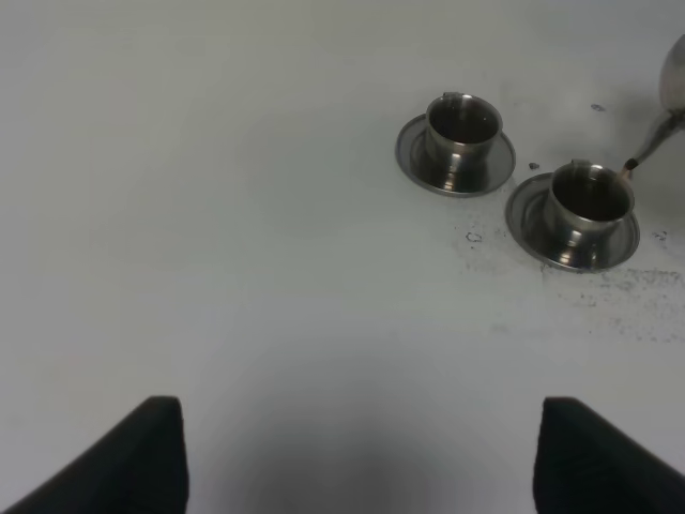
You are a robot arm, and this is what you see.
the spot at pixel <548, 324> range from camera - 427 mm
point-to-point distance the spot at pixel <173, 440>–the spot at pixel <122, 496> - 22 mm
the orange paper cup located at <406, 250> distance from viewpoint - not found
